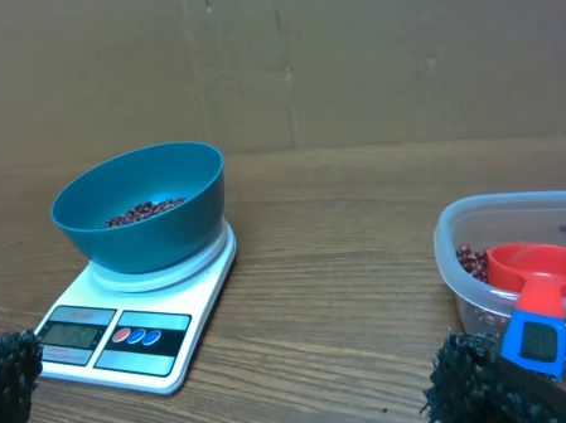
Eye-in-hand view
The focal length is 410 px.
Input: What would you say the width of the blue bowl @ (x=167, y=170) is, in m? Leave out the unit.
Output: 0.138
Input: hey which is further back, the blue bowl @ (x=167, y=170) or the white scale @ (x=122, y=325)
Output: blue bowl
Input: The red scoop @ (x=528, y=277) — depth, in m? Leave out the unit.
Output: 0.234
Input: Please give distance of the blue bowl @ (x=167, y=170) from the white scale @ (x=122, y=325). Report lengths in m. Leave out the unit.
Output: 0.187
